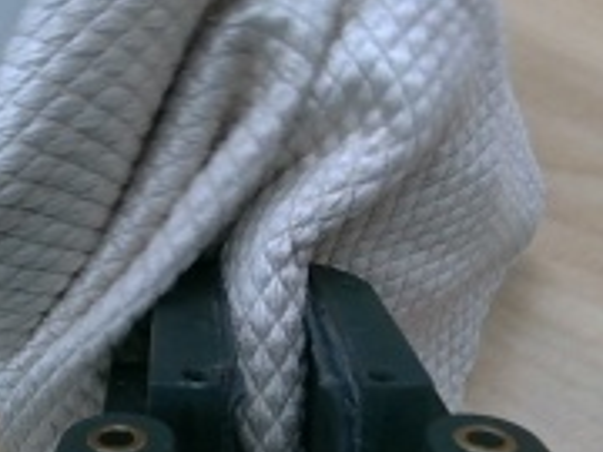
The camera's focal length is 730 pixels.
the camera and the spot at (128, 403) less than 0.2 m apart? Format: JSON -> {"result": true}
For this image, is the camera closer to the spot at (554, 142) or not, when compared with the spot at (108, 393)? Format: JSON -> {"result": false}
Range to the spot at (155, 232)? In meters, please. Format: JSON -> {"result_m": 0.090}
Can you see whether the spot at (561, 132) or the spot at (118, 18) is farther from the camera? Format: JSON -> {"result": "spot at (561, 132)"}
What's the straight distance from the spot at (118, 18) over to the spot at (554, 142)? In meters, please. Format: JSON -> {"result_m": 0.123}
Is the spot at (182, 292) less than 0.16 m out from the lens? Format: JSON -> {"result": true}
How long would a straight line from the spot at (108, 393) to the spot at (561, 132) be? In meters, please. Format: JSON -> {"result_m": 0.130}
